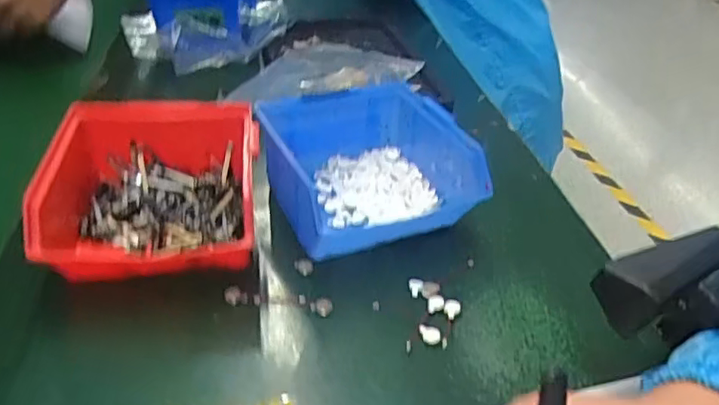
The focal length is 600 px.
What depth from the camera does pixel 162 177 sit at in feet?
1.36

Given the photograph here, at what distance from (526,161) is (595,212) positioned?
1164 millimetres

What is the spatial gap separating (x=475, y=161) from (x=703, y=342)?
174 mm

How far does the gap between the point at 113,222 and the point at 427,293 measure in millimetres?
209

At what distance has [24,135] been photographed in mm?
828

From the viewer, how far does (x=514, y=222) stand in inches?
16.50

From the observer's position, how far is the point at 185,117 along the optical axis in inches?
16.64

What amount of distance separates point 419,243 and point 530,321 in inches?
3.64

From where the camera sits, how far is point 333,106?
1.454ft

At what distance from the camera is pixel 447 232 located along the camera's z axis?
1.338 ft

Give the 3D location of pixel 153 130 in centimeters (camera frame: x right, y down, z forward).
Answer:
(-14.5, -5.1, 42.3)

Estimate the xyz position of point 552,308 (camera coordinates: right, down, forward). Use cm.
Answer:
(11.5, 6.3, 35.3)

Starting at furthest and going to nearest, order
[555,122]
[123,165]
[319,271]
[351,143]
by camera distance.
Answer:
[555,122]
[351,143]
[123,165]
[319,271]

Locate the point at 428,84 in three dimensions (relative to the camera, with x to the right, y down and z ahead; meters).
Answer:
(0.067, -0.116, 0.585)

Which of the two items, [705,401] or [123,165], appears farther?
[123,165]

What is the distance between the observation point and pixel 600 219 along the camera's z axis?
1544mm

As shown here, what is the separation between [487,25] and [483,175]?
1.614ft

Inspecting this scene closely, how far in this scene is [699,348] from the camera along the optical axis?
0.812 ft

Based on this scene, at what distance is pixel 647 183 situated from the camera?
6.938 ft

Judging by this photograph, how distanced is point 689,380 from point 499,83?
65.2 centimetres

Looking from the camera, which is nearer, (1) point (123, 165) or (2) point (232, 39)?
(1) point (123, 165)

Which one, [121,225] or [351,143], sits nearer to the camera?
[121,225]

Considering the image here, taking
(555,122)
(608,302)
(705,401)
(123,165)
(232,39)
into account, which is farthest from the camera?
(555,122)
